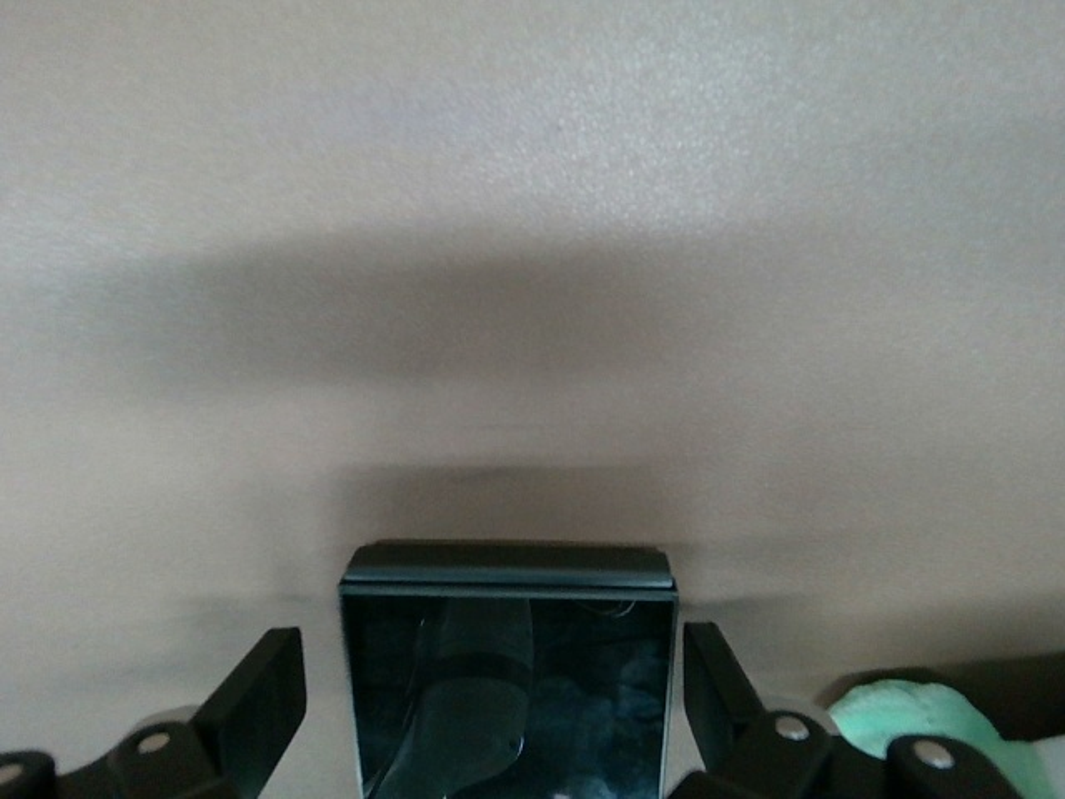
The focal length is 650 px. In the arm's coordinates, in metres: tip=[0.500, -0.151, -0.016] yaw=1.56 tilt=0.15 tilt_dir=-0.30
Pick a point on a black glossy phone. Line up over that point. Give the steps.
Black glossy phone: pixel (508, 683)
Spot straight below the gripper: (494, 636)
Error right in the picture: about 0.005 m
Error up in the picture: about 0.000 m
Picture right, in the arm's axes = (cos(yaw), sin(yaw)) = (cos(1.56), sin(1.56)) = (0.011, 1.000)
Picture up, in the arm's axes = (-sin(yaw), cos(yaw)) = (-1.000, 0.011)
Move = error right * picture right + error up * picture up = 0.005 * (0.011, 1.000) + 0.000 * (-1.000, 0.011) = (0.000, 0.005) m
Target = tip + move = (0.500, -0.151) + (0.000, 0.005) = (0.500, -0.146) m
Distance to move = sqrt(0.000^2 + 0.005^2) = 0.005 m
Already lined up (within 0.02 m)? 0.005 < 0.02, so yes
